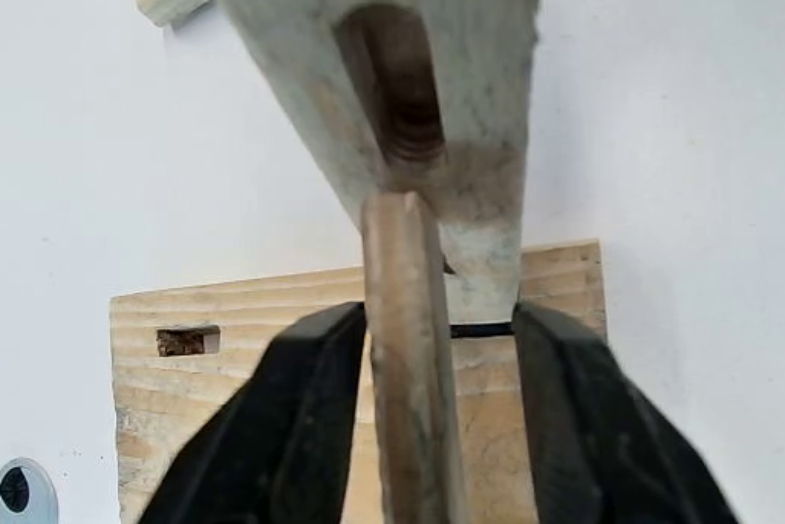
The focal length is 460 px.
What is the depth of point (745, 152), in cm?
16.8
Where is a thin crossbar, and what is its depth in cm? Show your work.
Position in the image: (409, 282)
Endpoints: (376, 402), (455, 395)
Span in pixels = √((455 - 376)² + (402 - 395)²) = 79 px
True span ≈ 1.4 cm
Depth = focal length × true span / span in pixels = 460 × 1.4 / 79 = 8.2 cm
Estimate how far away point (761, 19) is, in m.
0.167
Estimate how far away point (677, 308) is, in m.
0.173
